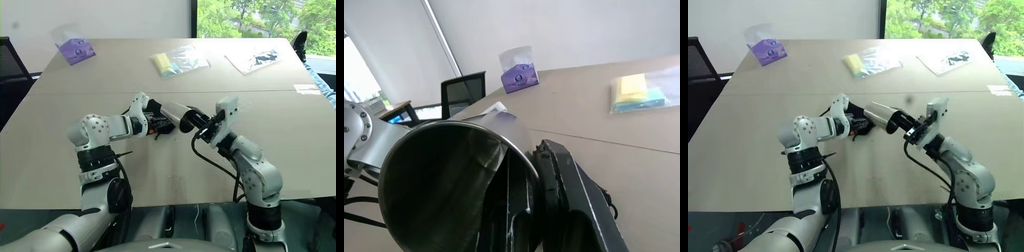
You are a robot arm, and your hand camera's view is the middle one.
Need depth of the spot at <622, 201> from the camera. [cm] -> 21.7
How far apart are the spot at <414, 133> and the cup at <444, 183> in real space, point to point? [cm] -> 5.1
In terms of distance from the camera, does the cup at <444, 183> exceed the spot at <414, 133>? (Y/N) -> Y
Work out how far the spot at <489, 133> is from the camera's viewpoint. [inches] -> 2.6
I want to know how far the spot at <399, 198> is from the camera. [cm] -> 8.1
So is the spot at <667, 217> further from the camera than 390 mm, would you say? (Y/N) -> N
